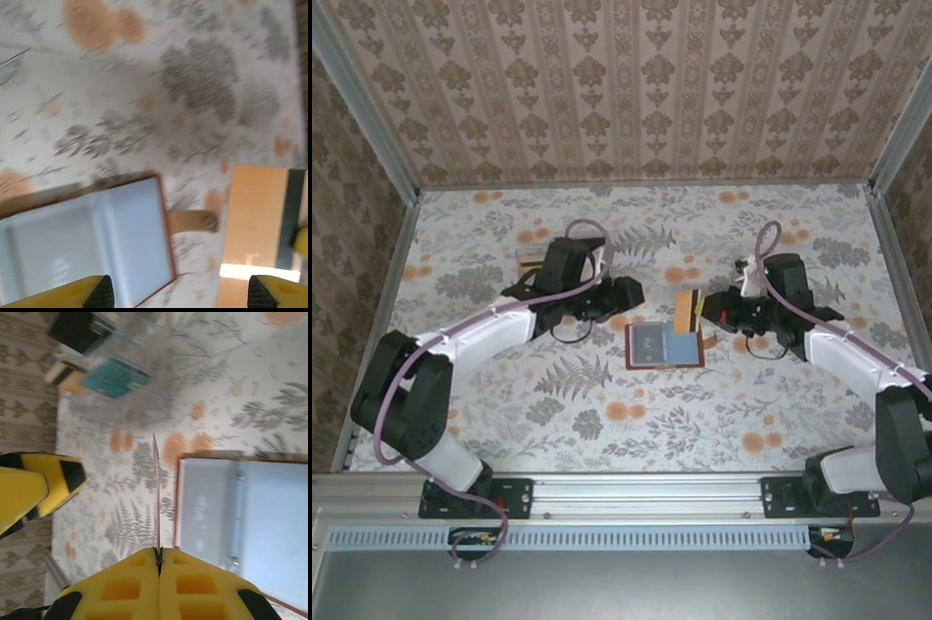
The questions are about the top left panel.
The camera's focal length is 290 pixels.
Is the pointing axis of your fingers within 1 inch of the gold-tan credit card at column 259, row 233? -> No.
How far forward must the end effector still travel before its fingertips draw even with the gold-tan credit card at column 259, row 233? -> About 69 millimetres.
